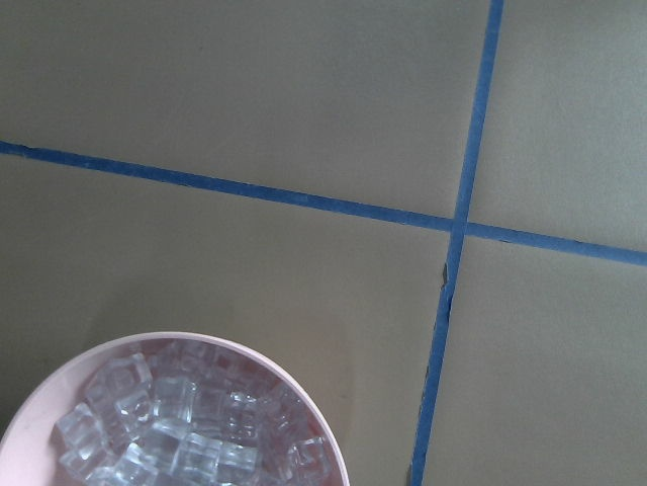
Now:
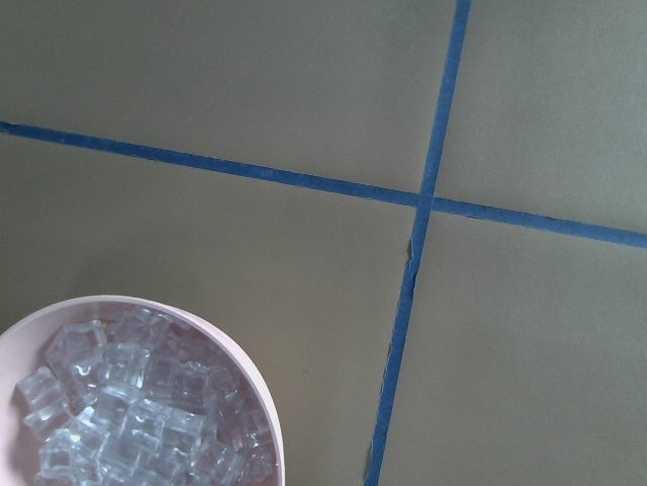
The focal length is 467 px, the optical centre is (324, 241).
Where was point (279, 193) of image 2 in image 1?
[314, 219]
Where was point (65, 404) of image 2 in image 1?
[103, 441]
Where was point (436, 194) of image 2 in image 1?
[469, 219]
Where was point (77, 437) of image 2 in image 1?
[122, 476]
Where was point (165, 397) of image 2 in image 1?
[210, 430]
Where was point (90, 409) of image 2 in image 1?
[135, 446]
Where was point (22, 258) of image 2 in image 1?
[44, 287]
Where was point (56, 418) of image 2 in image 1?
[95, 456]
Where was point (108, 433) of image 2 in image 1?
[157, 471]
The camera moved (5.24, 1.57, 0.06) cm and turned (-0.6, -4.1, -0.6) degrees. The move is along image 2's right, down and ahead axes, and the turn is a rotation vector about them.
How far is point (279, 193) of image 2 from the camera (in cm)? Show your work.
Same point in image 1: (314, 219)
Lens distortion: small
Without the rotation = (314, 219) rotated by (0.6, 4.1, 0.6) degrees = (348, 214)
Shift in x = 348 - 279 = 69 px
Pixels from centre = 348 - 324 = 24 px
Depth = (focal length * move right - pixels from centre * move ahead) / shift = (467 * 5.24 - 24 * 0.06) / 69 = (2447.08 - 1.44) / 69 = 2445.64 / 69 = 35.4 cm
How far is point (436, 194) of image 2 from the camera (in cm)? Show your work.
Same point in image 1: (469, 219)
Lens distortion: small
Without the rotation = (469, 219) rotated by (0.6, 4.1, 0.6) degrees = (507, 215)
Shift in x = 507 - 436 = 71 px
Pixels from centre = 507 - 324 = 183 px
Depth = (focal length * move right - pixels from centre * move ahead) / shift = (467 * 5.24 - 183 * 0.06) / 71 = (2447.08 - 10.98) / 71 = 2436.1 / 71 = 34.3 cm
